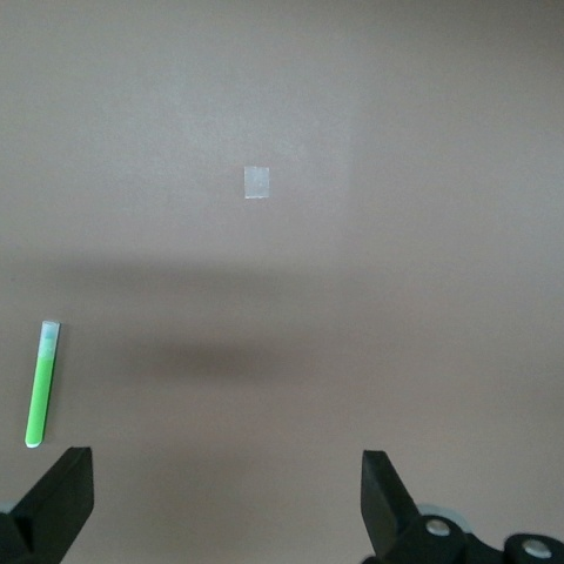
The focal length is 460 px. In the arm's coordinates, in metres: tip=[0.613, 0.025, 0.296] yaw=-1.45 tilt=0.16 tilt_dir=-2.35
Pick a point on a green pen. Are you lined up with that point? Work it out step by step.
Green pen: pixel (48, 335)
Where the gripper would land: (215, 284)
Gap right in the image ≈ -0.170 m
Gap up in the image ≈ -0.044 m
Image right, in the arm's axes = (cos(yaw), sin(yaw)) = (cos(-1.45), sin(-1.45)) = (0.121, -0.993)
Image up, in the arm's axes = (-sin(yaw), cos(yaw)) = (0.993, 0.121)
Move = gap right · image right + gap up · image up = -0.170 · (0.121, -0.993) + (-0.044) · (0.993, 0.121) = (-0.064, 0.163) m
Goal = tip + move = (0.613, 0.025) + (-0.064, 0.163) = (0.549, 0.188) m
Length of the move = √((-0.064)² + 0.163²) = 0.175 m
Lined up (within 0.02 m)? 0.175 ≥ 0.02, so no
